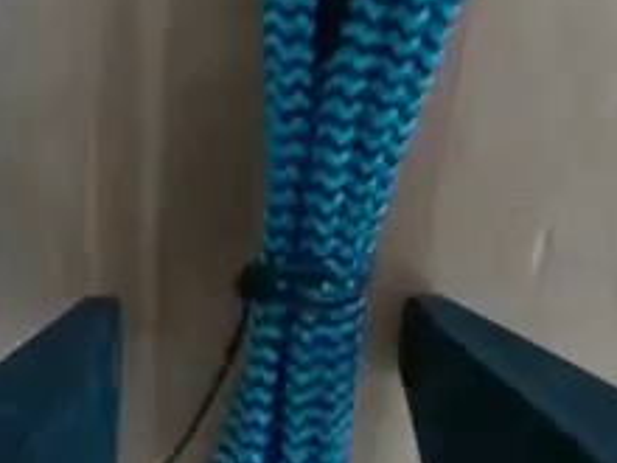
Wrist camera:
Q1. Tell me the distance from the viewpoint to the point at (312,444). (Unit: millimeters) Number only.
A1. 104

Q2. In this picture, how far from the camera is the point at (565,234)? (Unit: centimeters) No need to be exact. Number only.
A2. 11

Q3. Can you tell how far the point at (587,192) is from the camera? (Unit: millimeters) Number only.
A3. 105

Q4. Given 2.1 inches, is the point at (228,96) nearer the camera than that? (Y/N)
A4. N.

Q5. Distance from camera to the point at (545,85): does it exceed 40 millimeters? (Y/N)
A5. Y.

